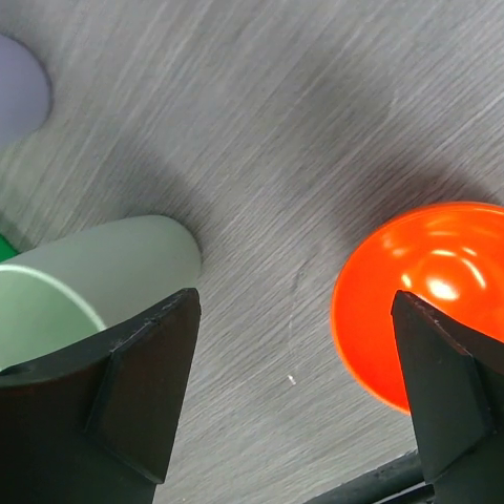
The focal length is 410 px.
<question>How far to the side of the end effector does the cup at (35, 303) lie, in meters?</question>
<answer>My estimate is 0.133 m to the left.</answer>
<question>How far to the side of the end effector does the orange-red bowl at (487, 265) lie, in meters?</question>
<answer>My estimate is 0.098 m to the right.</answer>
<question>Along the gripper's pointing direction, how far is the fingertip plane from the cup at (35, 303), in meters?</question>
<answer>0.030 m or so.</answer>
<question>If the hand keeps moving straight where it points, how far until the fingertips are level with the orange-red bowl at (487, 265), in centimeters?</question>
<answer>4.8 cm in the pointing direction.</answer>
